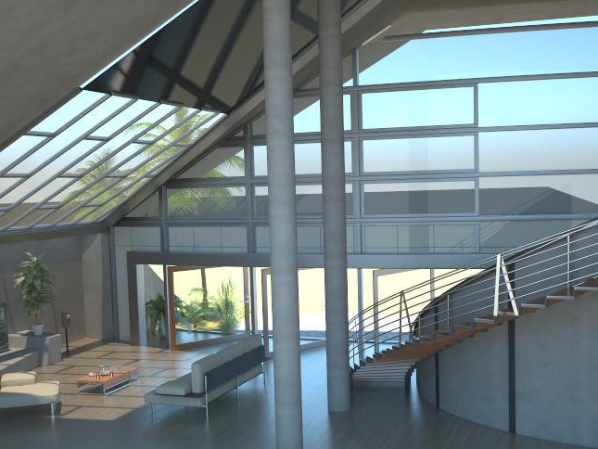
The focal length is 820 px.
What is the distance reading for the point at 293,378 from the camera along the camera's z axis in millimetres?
11269

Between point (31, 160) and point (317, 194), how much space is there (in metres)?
6.23

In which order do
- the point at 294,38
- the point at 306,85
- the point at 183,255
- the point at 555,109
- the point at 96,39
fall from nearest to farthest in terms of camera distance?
1. the point at 96,39
2. the point at 294,38
3. the point at 555,109
4. the point at 306,85
5. the point at 183,255

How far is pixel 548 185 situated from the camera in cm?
1624

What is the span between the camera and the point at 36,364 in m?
17.6

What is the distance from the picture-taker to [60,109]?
40.8 feet

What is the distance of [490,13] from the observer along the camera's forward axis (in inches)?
665

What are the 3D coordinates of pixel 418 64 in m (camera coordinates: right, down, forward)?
(2.43, -3.24, 16.79)

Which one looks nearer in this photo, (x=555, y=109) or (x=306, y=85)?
(x=555, y=109)

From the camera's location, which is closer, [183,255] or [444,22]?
[444,22]

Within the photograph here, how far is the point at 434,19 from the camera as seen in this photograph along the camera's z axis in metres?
17.4

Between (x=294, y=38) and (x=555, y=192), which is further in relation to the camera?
(x=555, y=192)

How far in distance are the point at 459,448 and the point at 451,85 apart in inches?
311

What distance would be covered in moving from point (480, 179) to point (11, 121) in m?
9.04

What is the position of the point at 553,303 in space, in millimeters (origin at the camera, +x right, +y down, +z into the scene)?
(3274, 1019, 10493)

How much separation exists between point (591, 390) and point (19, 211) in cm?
1080

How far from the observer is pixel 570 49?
632 inches

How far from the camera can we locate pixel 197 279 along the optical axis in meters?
19.4

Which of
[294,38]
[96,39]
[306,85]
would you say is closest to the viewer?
[96,39]

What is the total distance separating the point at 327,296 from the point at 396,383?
288 centimetres

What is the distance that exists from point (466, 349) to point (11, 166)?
7.88 meters

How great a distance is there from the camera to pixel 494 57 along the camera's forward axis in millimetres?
16382

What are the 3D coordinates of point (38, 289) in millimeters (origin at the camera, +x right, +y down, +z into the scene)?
(-5717, 1439, 18062)
